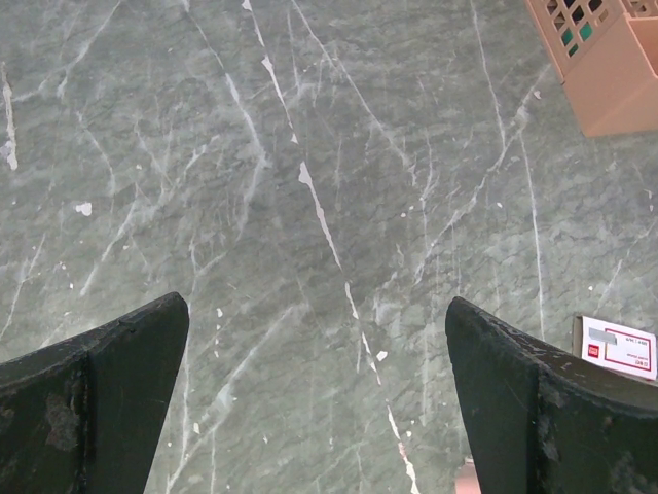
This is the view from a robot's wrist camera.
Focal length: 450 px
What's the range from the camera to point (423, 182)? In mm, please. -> 400
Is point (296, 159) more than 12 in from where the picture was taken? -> Yes
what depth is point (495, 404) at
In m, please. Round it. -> 0.10
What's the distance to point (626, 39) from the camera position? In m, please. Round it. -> 0.38
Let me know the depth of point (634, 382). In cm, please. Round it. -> 8
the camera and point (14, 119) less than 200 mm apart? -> No
